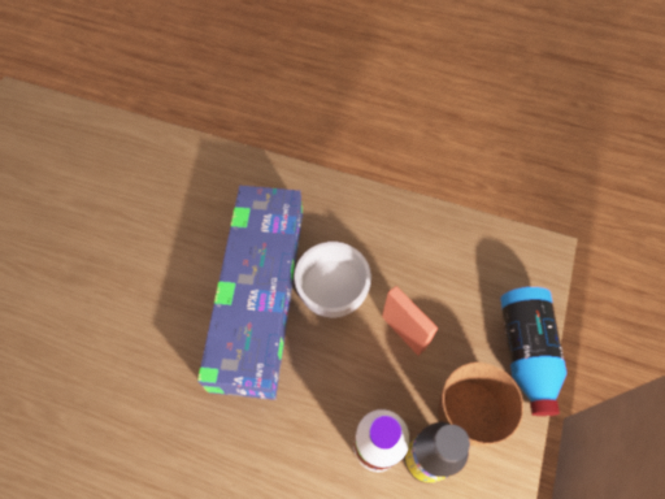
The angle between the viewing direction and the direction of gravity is 26°.
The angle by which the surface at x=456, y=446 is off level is 0°.
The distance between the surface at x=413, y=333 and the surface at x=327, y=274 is 6 inches.
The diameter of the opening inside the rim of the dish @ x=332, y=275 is 3 inches.
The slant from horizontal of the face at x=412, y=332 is 90°.
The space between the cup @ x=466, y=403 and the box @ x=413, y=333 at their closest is 2 inches.
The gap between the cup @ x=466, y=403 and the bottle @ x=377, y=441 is 2 inches.
